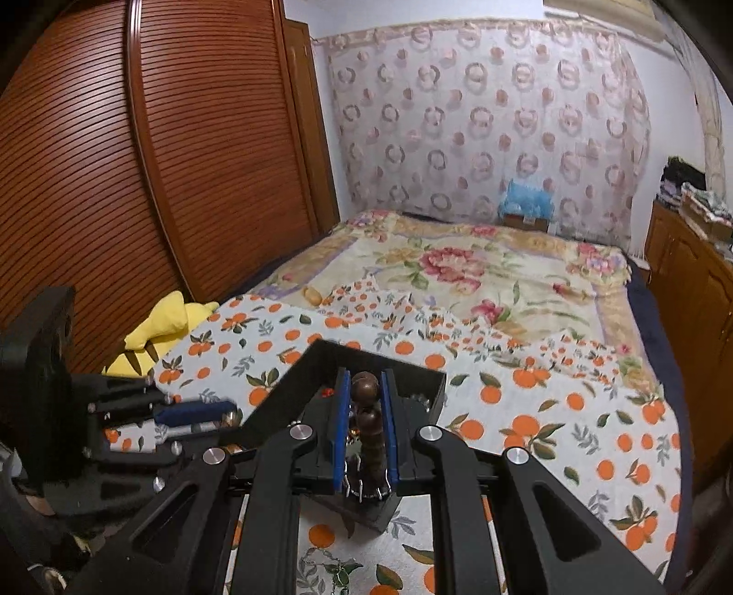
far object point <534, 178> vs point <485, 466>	point <534, 178>
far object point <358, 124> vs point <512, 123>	point <358, 124>
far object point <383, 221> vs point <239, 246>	point <383, 221>
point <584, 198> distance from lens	1.33 metres
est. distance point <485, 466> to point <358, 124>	2.27 metres
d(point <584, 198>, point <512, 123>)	0.68 metres
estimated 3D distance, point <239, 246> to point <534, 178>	1.79 metres
